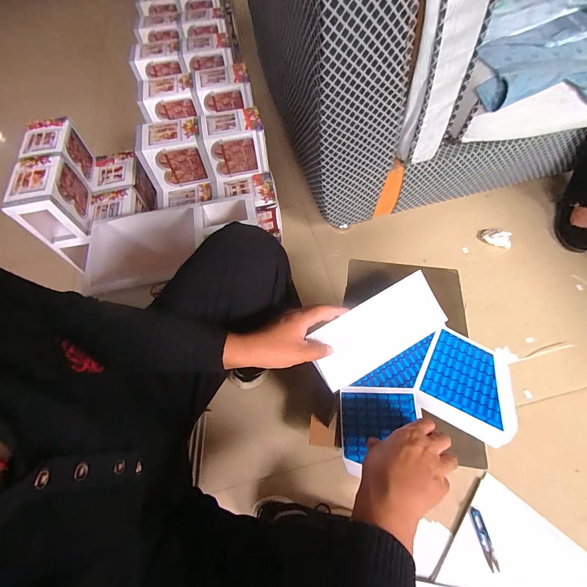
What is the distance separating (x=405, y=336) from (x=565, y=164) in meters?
0.94

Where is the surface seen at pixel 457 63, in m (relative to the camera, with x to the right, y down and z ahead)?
(0.318, -0.445, 0.585)

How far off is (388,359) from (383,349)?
0.055 feet

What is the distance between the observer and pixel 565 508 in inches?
25.57

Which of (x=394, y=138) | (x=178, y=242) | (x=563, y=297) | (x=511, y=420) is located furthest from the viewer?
(x=563, y=297)

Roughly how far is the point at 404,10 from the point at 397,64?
0.260 ft

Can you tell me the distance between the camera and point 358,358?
462 mm

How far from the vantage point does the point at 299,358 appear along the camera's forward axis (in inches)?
15.17

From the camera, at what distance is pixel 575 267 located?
3.055 feet

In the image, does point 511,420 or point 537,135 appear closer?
point 511,420

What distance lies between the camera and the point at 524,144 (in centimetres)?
83.6

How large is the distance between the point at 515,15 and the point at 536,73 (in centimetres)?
17.6

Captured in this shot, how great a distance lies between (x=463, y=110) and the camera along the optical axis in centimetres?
70.6

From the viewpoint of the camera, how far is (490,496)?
0.66m

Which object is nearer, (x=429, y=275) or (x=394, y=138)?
(x=429, y=275)

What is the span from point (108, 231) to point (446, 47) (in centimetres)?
80.6

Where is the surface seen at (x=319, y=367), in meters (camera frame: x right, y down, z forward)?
(0.040, 0.110, 0.452)

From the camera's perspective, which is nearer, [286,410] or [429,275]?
[429,275]

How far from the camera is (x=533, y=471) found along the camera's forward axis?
2.252ft

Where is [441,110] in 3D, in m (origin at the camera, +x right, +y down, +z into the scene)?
(0.326, -0.404, 0.666)

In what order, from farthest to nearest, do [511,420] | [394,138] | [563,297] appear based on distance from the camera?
[563,297]
[394,138]
[511,420]

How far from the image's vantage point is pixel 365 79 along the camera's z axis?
1.871ft

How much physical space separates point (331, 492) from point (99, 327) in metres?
0.60
